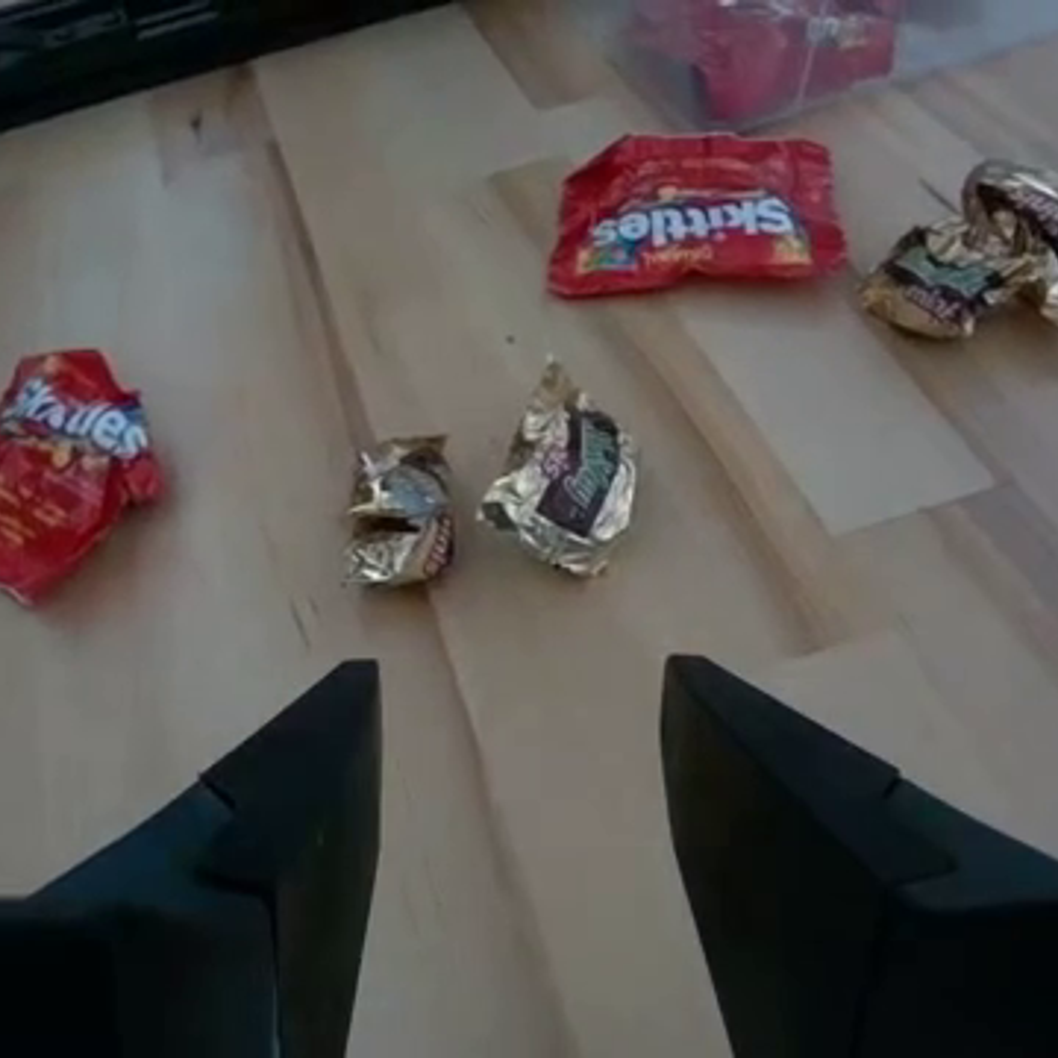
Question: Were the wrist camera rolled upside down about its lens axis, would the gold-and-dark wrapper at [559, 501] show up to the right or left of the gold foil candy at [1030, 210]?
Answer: Right.

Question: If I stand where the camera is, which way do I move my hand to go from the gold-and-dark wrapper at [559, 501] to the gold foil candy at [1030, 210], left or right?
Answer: Right.

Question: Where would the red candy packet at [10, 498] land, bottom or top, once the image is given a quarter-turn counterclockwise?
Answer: Bottom.

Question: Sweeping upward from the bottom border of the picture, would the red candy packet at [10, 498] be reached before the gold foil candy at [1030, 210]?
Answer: Yes.

